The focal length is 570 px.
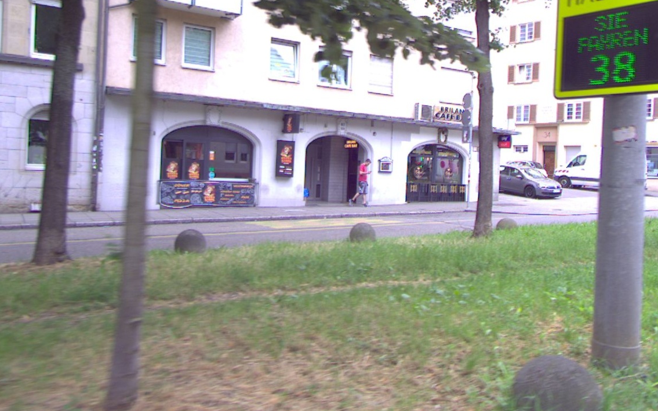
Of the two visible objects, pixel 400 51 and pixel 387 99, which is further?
pixel 387 99

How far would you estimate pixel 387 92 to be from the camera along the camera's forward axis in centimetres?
2183

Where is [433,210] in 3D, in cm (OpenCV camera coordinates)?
(331, 16, 1793)

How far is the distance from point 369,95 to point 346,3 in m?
18.3

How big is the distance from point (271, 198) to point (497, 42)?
1122cm

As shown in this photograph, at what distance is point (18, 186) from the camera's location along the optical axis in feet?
51.9

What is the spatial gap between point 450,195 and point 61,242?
18.9m

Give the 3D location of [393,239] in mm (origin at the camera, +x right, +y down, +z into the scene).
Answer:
(1025, 518, 8980)

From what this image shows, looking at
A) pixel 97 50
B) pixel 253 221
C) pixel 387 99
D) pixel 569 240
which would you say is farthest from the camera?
pixel 387 99

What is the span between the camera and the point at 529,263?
7728 mm

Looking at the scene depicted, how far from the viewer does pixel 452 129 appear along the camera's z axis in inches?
933

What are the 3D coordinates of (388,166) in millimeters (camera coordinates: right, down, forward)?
(2350, -1483, 22197)

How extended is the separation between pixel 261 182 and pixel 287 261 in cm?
1285

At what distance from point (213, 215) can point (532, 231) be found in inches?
349

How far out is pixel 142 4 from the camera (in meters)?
2.86

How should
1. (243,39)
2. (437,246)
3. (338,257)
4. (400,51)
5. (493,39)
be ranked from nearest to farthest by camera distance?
(400,51)
(338,257)
(437,246)
(493,39)
(243,39)

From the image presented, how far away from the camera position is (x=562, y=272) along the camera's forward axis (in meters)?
6.68

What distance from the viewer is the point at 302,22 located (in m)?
2.90

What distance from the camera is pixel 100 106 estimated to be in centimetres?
1659

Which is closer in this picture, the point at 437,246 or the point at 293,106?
the point at 437,246

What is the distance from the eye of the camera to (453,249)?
7897 millimetres

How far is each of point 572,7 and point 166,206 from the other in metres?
14.7
